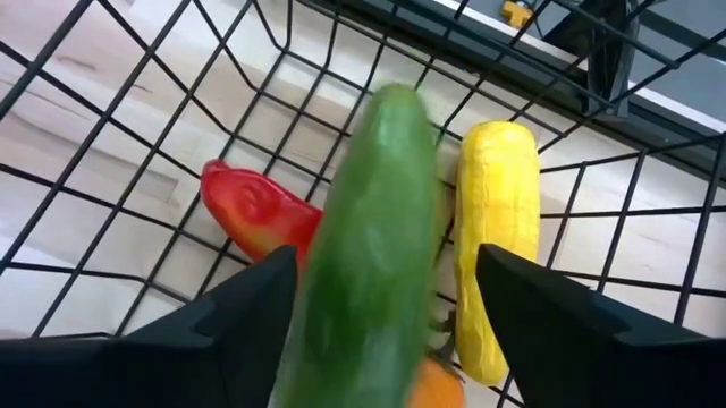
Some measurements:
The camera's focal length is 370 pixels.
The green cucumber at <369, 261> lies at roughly 12 cm from the camera.
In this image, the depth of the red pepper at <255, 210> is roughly 16 cm.
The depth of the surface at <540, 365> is 8 cm.
